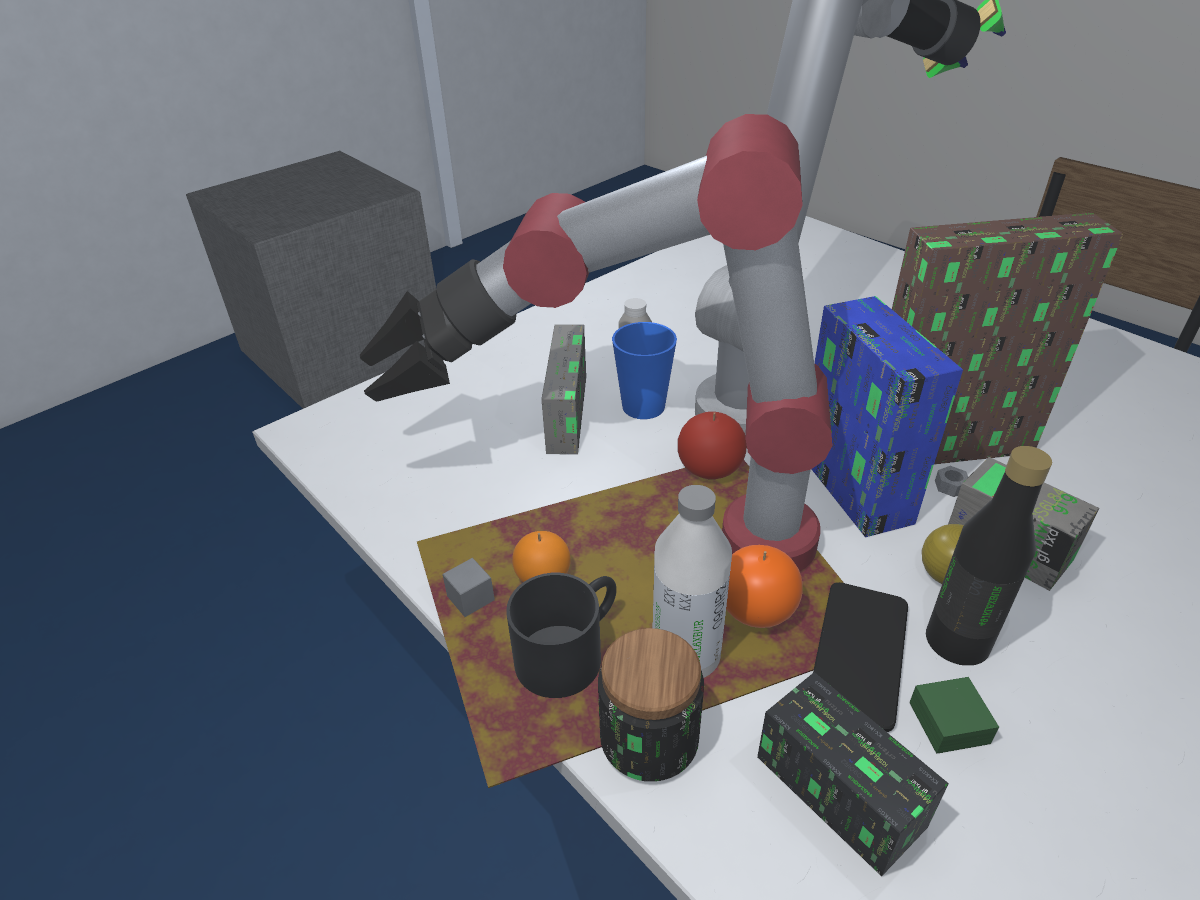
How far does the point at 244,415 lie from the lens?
2.645 meters

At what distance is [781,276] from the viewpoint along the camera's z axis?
67.2 centimetres

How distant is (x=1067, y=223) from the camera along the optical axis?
84.8 cm

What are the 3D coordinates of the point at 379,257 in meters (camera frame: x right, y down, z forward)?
(-0.688, -0.601, 2.564)

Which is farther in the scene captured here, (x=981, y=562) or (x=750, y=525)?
(x=750, y=525)

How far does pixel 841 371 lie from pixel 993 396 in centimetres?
20.3

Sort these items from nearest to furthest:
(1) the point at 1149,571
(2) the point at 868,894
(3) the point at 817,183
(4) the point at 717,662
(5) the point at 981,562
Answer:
(2) the point at 868,894, (5) the point at 981,562, (4) the point at 717,662, (1) the point at 1149,571, (3) the point at 817,183

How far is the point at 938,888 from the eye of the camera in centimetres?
62.3

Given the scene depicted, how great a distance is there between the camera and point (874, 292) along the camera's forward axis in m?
1.330

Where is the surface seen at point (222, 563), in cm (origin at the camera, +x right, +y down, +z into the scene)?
(-98.5, 29.6, 214.3)

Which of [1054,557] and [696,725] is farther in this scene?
[1054,557]

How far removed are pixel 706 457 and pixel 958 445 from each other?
1.021ft

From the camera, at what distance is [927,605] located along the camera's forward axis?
0.832 meters

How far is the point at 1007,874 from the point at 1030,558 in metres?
0.247

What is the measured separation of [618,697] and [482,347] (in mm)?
713

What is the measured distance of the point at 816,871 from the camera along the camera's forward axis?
2.081 feet

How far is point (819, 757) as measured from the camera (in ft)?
2.073
